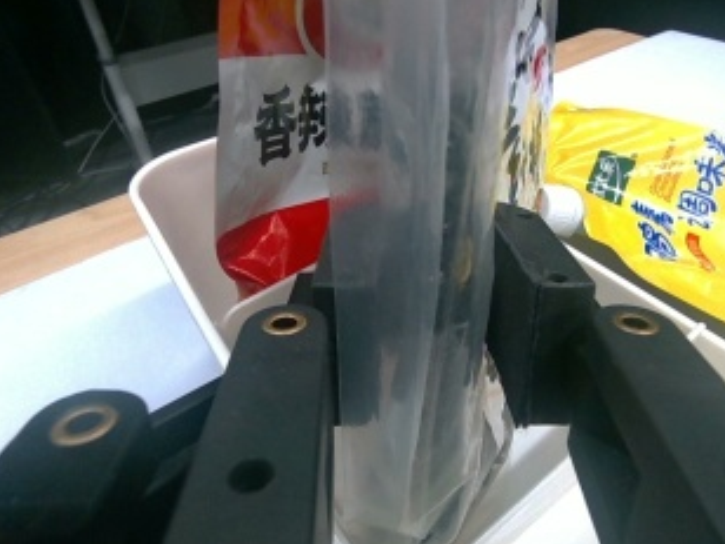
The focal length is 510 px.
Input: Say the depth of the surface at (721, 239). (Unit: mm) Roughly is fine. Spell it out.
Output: two hundred thirty-seven millimetres
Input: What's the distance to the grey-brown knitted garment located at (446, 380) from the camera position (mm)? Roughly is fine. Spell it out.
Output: grey-brown knitted garment not visible
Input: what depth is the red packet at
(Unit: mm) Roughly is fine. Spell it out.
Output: one hundred eighty-three millimetres
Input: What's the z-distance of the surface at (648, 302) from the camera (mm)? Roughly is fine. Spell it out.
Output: one hundred eighty millimetres
